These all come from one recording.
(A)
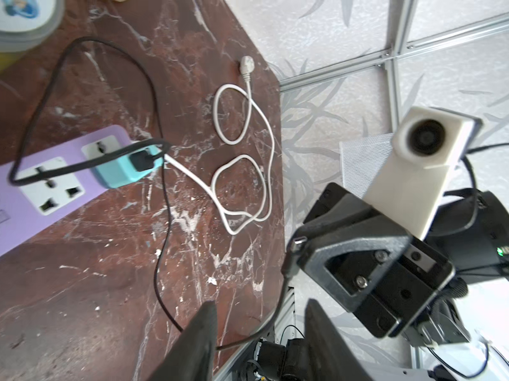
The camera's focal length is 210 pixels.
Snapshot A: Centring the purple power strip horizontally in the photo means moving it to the right.
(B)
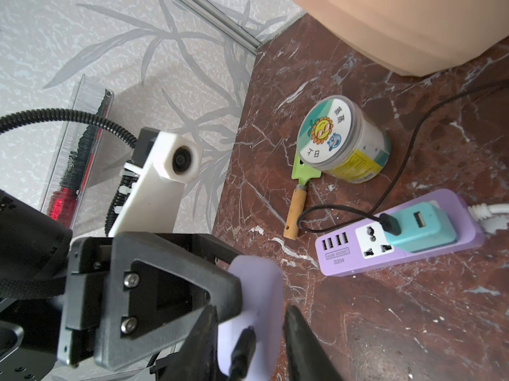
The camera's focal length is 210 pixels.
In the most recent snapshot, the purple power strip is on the right.
